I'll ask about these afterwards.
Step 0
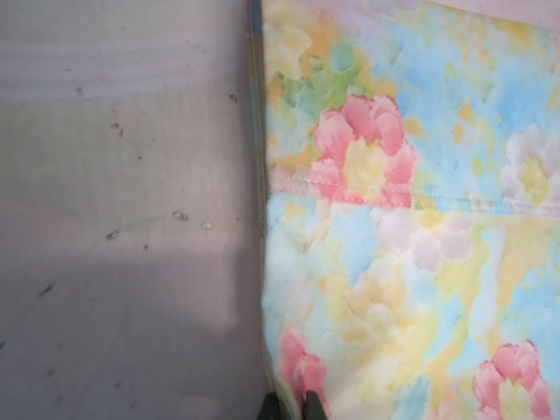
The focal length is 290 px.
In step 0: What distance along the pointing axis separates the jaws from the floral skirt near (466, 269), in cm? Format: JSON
{"value_cm": 3.8}
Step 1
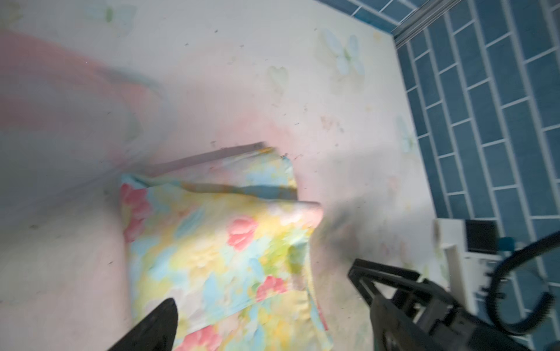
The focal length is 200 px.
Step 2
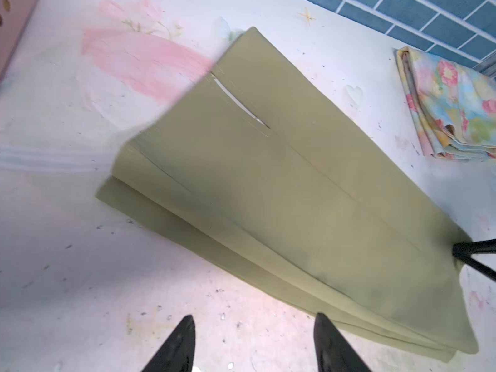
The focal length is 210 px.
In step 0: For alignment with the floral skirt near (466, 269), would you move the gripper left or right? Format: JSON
{"value": "right"}
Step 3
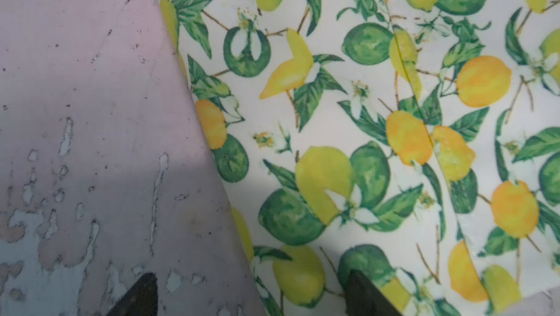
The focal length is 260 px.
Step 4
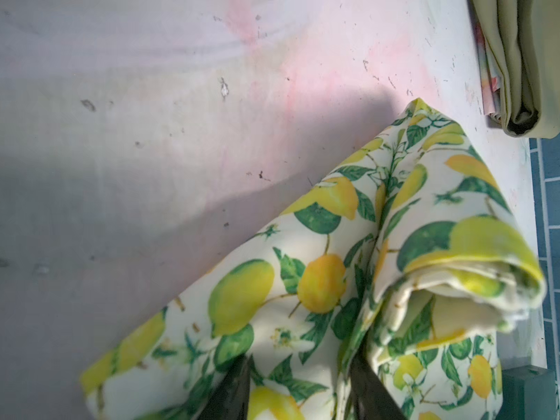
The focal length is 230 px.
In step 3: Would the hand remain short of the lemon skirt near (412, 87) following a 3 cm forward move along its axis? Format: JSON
{"value": true}
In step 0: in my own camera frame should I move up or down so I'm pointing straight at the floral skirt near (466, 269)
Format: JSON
{"value": "up"}
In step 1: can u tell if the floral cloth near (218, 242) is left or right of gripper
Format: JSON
{"value": "left"}
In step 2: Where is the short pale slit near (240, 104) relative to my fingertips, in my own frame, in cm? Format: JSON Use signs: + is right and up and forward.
{"right_cm": -1.1, "up_cm": 7.3, "forward_cm": 18.6}
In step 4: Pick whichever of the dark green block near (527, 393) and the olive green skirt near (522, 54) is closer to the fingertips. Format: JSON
{"value": "dark green block"}
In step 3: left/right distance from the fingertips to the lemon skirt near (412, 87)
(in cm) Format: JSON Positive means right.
{"right_cm": 7.7}
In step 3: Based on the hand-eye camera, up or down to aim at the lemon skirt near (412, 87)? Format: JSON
{"value": "up"}
